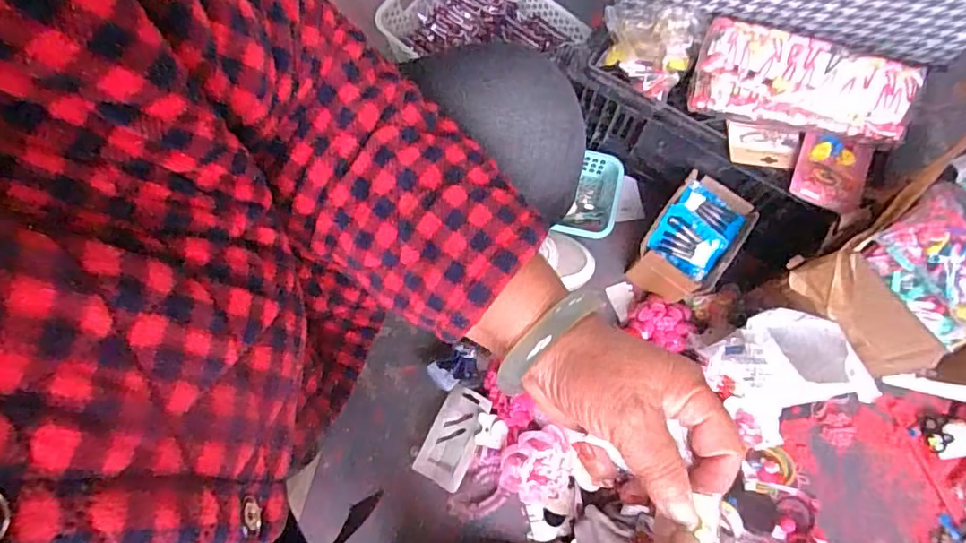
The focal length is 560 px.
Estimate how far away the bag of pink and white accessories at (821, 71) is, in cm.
63.1
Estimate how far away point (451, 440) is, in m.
0.726
